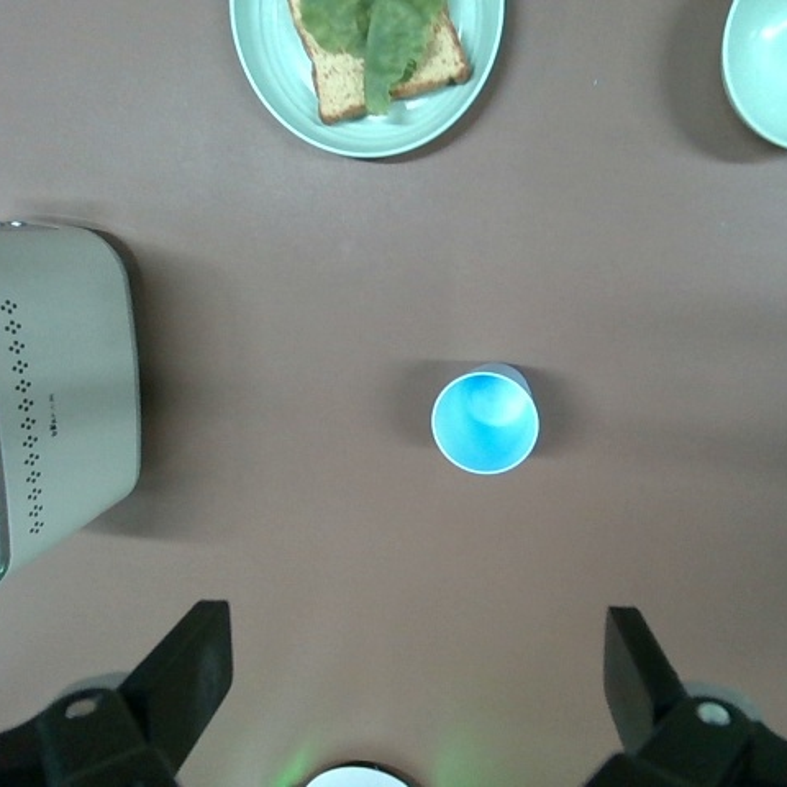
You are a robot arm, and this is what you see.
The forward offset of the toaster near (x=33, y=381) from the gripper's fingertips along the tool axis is 27.4 centimeters.
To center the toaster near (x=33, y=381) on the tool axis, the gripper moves 28.3 centimeters to the left and 5.2 centimeters up.
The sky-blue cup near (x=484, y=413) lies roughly 38.0 centimeters from the fingertips.
